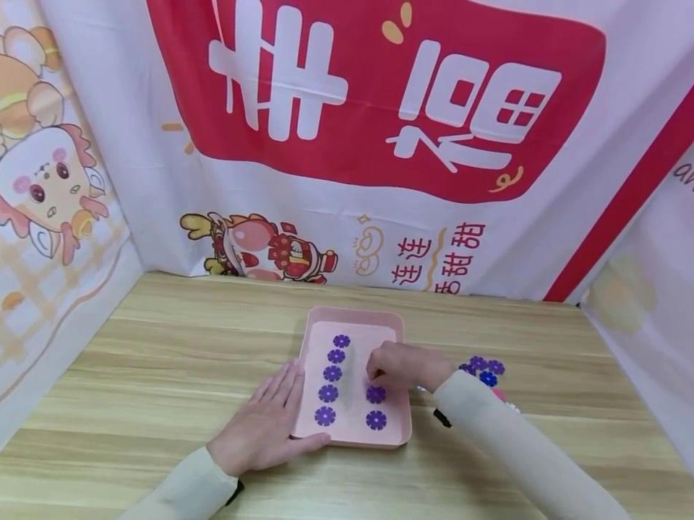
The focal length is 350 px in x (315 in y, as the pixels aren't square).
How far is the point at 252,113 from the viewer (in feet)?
1.793

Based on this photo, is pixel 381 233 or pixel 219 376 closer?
pixel 219 376

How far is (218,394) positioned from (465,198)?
1.924ft

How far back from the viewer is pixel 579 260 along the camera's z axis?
743 millimetres

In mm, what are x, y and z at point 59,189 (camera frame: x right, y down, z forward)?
(-411, -112, 508)

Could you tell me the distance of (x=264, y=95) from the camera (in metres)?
0.516

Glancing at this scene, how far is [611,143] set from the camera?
0.552 m

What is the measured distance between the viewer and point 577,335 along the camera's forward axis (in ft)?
2.459

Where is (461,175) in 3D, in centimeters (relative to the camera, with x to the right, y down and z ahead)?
(21.0, -17.1, 62.7)

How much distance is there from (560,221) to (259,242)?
617mm

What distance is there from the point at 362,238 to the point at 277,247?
0.614ft

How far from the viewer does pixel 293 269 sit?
0.799 m

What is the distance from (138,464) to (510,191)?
2.521ft

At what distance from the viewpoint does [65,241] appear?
1.686ft

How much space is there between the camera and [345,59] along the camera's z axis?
19.42 inches

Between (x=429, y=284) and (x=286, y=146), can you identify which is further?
(x=429, y=284)

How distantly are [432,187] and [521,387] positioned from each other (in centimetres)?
44.0

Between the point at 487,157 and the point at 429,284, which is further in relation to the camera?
the point at 429,284

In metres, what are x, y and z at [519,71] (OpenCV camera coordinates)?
(0.245, -0.298, 0.487)

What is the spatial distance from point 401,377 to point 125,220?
0.599 m

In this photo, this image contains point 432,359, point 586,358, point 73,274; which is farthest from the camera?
point 586,358

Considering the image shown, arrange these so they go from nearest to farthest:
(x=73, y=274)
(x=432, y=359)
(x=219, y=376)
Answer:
1. (x=432, y=359)
2. (x=73, y=274)
3. (x=219, y=376)

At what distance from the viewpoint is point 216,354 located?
64.5cm
